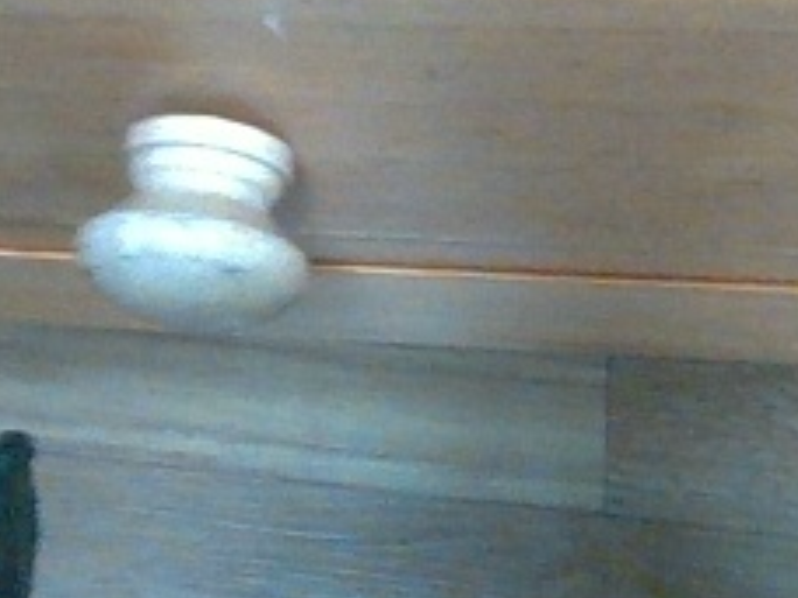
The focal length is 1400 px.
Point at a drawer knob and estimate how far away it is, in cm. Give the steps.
Position in the image: (194, 253)
Edge pixels: (192, 117), (192, 330)
Apparent size = 330 - 117 = 213 px
True size ≈ 2.3 cm
Depth = focal length × true size / apparent size = 1400 × 2.3 / 213 = 15.1 cm
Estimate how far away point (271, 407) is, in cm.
47.2
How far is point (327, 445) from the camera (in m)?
0.464
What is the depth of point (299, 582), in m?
0.443
